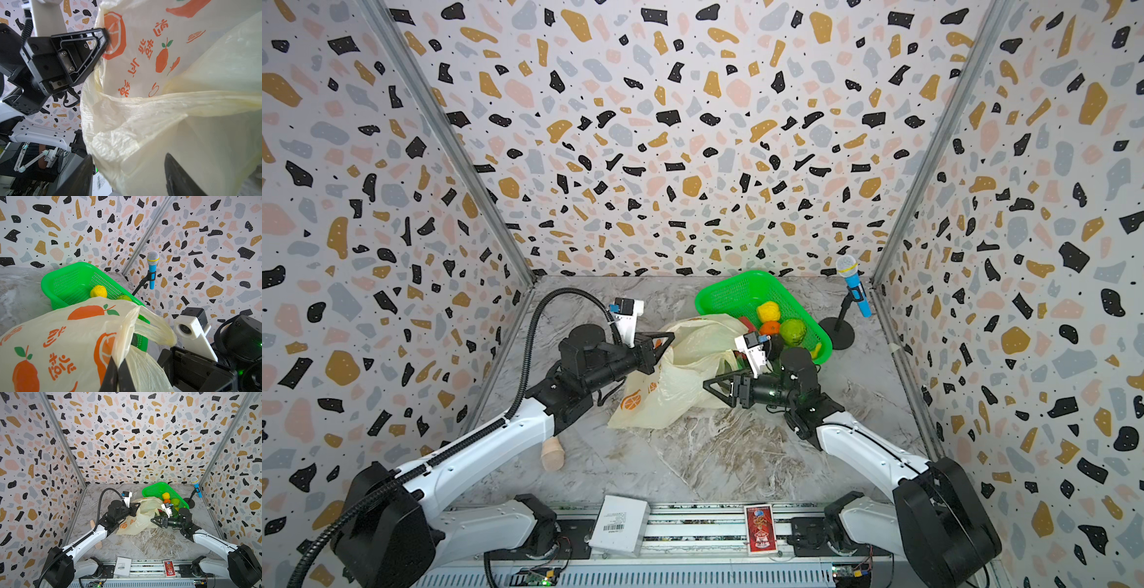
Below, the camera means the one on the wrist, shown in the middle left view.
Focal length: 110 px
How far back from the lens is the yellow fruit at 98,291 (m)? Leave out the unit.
0.446
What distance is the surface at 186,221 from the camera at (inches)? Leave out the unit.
26.0
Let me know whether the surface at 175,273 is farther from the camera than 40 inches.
No
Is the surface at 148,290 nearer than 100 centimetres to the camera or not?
Yes
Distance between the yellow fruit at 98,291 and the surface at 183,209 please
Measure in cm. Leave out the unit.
63.0
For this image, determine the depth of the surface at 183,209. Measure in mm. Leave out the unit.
660
